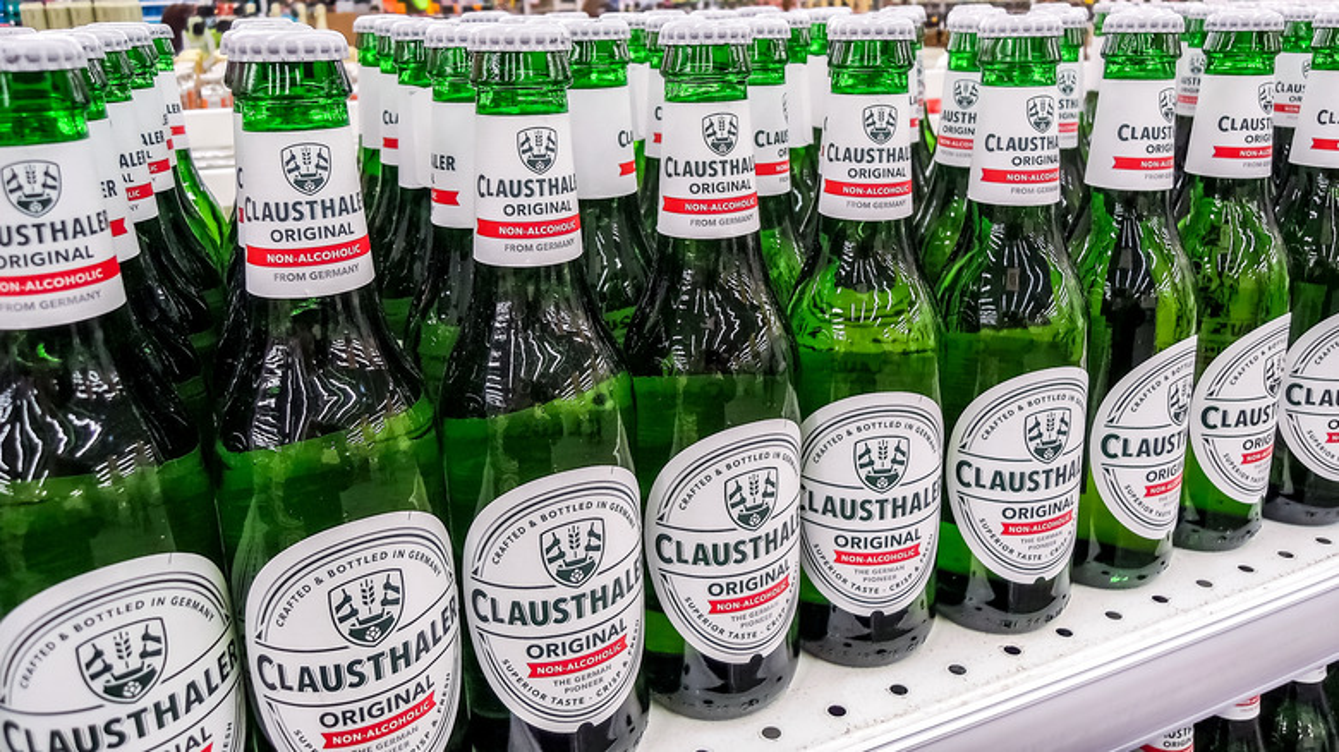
Determine the physical width of the beer bottle @ (713, 402). Report lengths in cm. Number only.
=> 5.1
What's the camera's distance to the beer bottle @ (713, 402) in cm? Number only.
=> 48.4
Hey, how wide's the bottle label @ (558, 596) in cm? Number only.
=> 5.2
Estimate the actual length of the bottle cap @ (521, 38). Report lengths in cm. Number only.
=> 2.9
